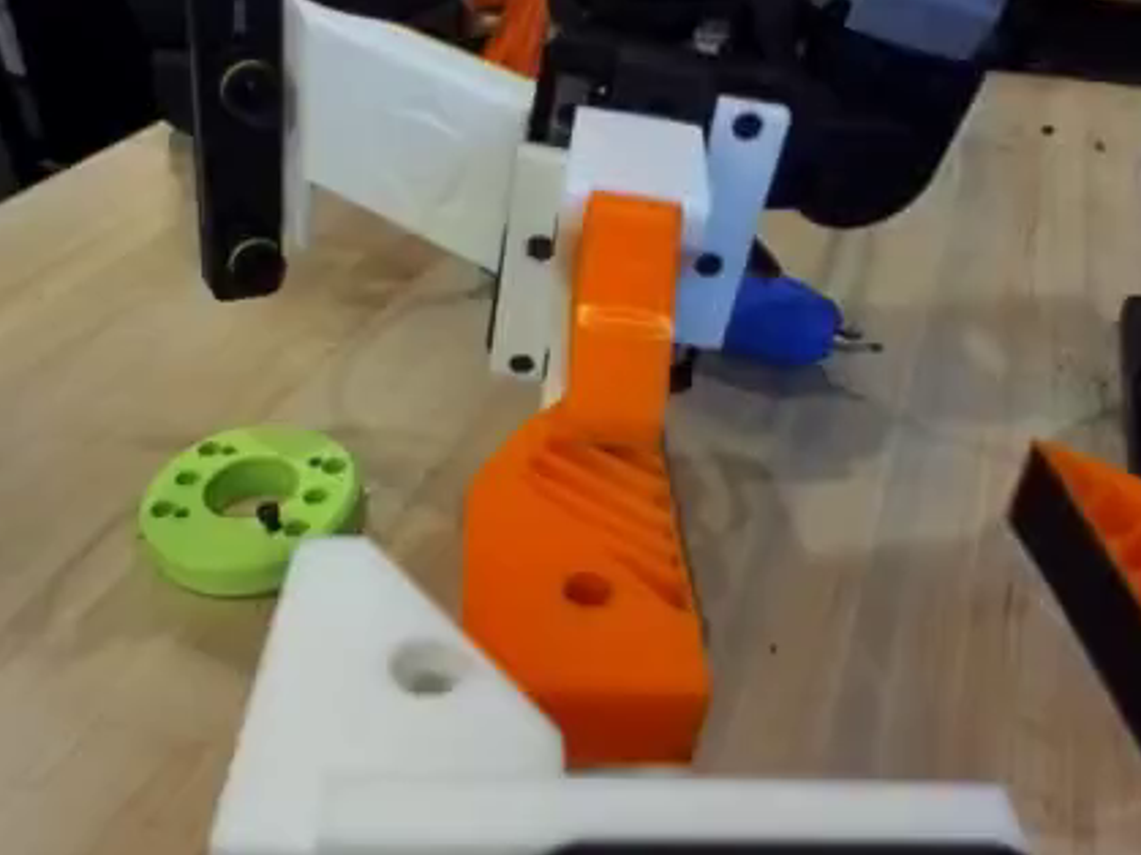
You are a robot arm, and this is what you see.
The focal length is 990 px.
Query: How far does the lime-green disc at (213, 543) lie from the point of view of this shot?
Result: Approx. 38 cm.
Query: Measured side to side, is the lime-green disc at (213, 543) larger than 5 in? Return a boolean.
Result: False
